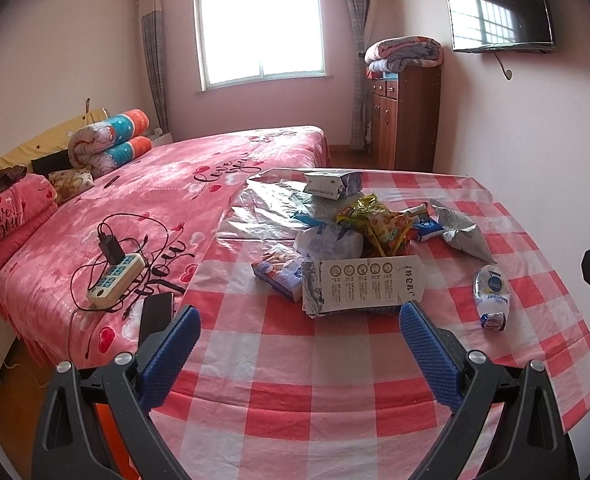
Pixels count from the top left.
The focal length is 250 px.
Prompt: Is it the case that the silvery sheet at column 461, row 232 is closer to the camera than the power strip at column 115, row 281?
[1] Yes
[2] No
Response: 1

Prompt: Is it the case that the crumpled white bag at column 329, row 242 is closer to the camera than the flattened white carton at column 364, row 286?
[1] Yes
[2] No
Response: 2

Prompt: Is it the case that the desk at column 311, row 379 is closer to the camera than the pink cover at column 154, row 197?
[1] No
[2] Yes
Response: 2

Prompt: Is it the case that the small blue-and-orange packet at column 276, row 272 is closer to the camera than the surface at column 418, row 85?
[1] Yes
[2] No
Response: 1

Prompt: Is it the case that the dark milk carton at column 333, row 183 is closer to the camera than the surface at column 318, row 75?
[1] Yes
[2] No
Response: 1

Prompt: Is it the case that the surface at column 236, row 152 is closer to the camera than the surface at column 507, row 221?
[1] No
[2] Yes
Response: 1

